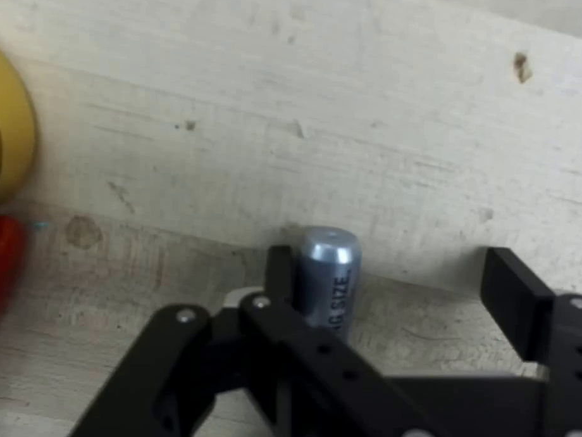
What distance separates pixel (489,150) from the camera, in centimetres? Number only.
15.0
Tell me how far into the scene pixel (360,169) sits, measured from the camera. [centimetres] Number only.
15.3
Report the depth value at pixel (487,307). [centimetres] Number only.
15.9
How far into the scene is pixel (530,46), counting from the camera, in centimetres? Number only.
13.9
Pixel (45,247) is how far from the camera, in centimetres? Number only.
16.4
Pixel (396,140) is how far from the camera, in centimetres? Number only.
15.0
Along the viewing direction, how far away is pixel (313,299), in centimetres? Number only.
15.0
